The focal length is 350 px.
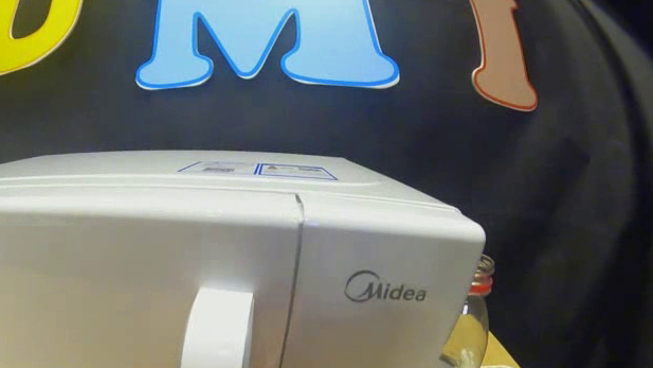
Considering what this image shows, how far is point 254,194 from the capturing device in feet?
0.359

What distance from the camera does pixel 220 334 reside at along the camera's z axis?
0.280 feet

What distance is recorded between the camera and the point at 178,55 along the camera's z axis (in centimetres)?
43.0

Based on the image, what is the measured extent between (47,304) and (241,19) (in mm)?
461

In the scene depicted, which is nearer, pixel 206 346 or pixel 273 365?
pixel 206 346

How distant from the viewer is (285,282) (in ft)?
0.331

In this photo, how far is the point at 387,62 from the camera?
44.1 centimetres

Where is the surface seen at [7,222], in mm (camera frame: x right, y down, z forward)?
(-110, 8, 84)

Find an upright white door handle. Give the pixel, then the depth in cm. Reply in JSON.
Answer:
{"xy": [217, 356], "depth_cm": 8.1}

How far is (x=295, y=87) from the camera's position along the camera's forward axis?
441mm

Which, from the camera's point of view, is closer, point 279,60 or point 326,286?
point 326,286

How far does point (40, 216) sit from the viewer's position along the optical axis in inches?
3.40

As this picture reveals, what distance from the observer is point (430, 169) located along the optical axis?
464 millimetres

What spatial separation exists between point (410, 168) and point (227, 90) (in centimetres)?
26.3

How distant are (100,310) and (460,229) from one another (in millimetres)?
129

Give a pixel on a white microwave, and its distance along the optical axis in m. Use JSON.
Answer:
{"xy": [74, 315], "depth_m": 0.094}

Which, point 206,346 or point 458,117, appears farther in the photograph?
point 458,117

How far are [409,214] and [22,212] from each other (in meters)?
0.130

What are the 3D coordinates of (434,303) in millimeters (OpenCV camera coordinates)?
(40, 43, 111)

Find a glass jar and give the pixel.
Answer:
(455, 356)
